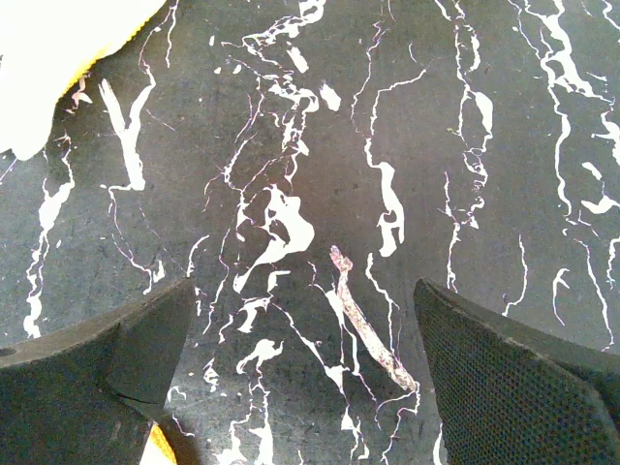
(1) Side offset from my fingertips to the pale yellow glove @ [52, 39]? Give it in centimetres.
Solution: 14.1 left
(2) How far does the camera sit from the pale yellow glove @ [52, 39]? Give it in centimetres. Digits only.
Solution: 20.9
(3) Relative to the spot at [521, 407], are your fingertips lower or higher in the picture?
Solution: higher
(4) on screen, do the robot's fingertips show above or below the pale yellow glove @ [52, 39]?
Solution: below
